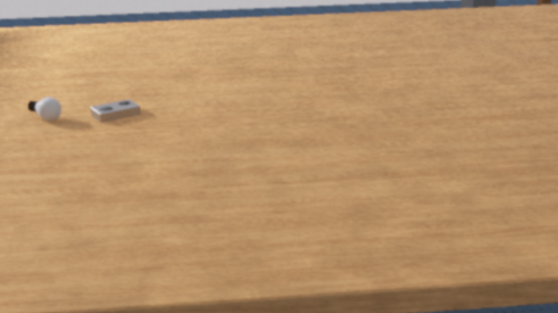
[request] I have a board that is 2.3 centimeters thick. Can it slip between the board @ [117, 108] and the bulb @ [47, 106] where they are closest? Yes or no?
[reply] yes
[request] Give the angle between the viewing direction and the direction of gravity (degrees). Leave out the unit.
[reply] 67
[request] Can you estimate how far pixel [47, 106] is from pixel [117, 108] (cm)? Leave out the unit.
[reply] 10.4
